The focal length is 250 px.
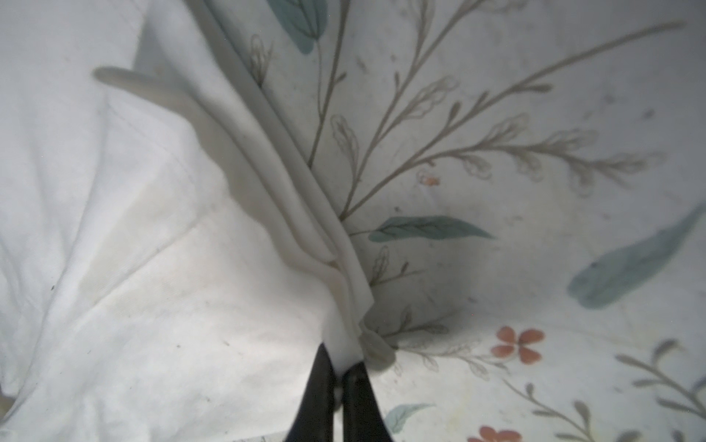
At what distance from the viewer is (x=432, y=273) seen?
0.259 feet

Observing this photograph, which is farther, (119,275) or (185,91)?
(119,275)

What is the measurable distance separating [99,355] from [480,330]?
19.3cm

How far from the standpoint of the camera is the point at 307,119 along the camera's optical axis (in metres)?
0.074

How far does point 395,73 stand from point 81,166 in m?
0.120

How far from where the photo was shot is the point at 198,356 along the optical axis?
116mm

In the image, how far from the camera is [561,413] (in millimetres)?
82

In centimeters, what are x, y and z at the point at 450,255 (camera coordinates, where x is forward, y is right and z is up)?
(7.5, 3.3, -1.1)

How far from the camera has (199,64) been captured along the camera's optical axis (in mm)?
72

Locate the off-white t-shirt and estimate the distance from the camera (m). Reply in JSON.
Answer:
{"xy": [133, 230], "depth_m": 0.097}

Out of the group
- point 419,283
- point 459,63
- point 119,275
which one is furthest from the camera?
point 119,275

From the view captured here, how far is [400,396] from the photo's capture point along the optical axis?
3.99 inches

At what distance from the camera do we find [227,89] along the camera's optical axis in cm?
7.3

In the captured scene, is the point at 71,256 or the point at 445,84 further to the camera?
the point at 71,256

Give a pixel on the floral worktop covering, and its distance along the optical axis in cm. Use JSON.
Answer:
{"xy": [534, 249], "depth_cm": 6.8}

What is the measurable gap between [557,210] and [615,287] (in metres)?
0.025

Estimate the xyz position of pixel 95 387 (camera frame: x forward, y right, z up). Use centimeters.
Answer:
(15.4, -15.3, -10.1)

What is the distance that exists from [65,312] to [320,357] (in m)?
0.151

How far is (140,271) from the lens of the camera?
0.339ft
